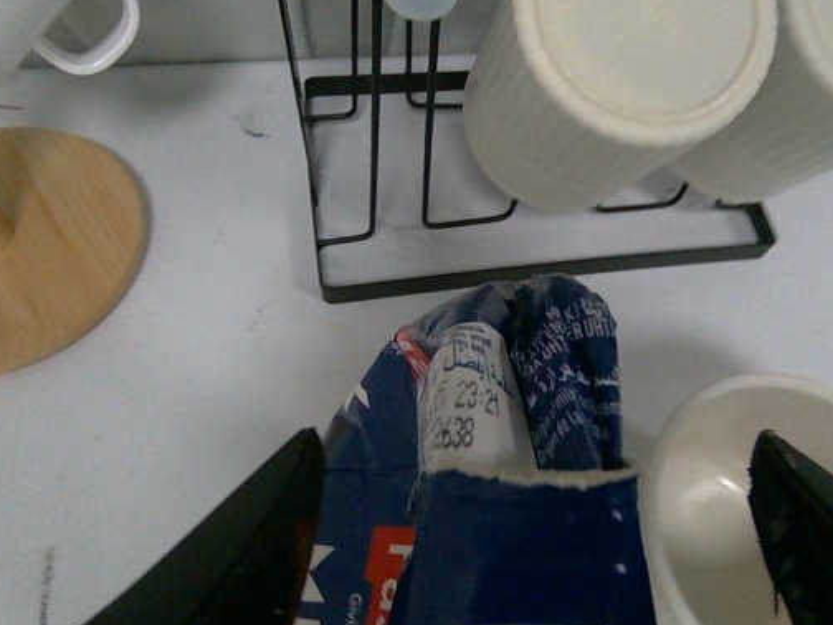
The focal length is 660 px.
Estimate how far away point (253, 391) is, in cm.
27.4
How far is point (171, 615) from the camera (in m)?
0.06
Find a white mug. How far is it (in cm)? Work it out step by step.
Location: (632, 38)
Edges: (501, 4), (763, 72)
Size in the image = sqrt((763 - 501)**2 + (72 - 4)**2) = 271 px
True size ~ 7.4 cm
Depth = focal length * true size / size in the image = 660 * 7.4 / 271 = 18.0 cm
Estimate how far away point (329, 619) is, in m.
0.12
